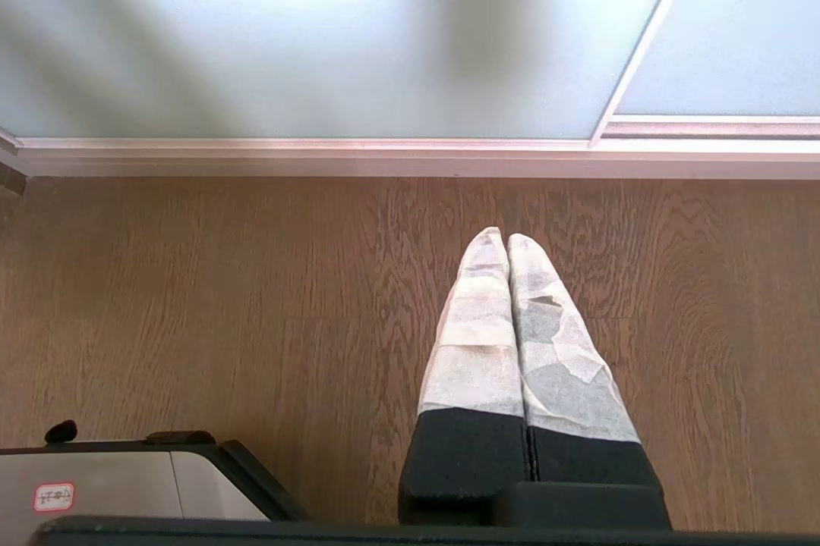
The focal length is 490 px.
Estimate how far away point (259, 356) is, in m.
0.72
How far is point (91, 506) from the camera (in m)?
0.42
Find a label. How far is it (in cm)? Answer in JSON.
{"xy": [55, 494], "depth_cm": 42.0}
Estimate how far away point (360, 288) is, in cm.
75.0
